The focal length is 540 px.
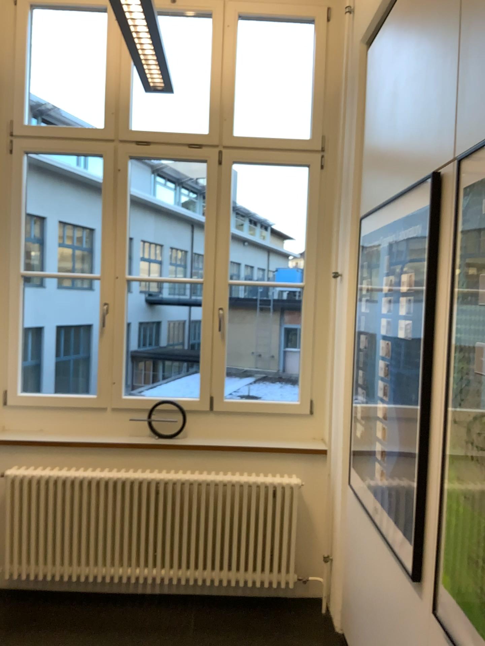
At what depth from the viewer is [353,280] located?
103 inches

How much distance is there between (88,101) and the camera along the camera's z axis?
4.44 meters

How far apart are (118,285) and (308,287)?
1.16 metres

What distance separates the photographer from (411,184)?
1.89 metres

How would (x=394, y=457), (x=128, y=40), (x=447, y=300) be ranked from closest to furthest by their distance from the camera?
(x=447, y=300) → (x=394, y=457) → (x=128, y=40)

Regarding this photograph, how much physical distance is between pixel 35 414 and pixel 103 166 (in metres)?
1.54

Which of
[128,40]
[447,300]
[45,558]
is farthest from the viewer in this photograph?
[45,558]

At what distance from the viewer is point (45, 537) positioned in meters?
2.96

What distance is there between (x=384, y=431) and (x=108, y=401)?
1.82m

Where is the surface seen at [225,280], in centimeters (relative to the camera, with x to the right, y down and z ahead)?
(-10, -22, 326)

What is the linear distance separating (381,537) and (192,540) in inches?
52.1

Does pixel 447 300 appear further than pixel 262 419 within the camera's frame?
No

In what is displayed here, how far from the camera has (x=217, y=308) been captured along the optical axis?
3.23m

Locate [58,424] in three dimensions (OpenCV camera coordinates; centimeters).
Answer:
(-109, 64, 323)

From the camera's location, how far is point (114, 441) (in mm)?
3172

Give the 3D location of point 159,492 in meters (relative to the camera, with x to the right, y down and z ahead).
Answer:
(-0.45, 0.97, 2.99)

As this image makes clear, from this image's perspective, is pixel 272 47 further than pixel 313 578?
Yes

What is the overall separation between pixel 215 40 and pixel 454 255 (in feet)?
7.57

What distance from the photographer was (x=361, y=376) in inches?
94.6

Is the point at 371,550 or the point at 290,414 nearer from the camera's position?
the point at 371,550

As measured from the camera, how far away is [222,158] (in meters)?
3.27

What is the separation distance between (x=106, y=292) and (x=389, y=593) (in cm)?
220

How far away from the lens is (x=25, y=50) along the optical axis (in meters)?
3.20
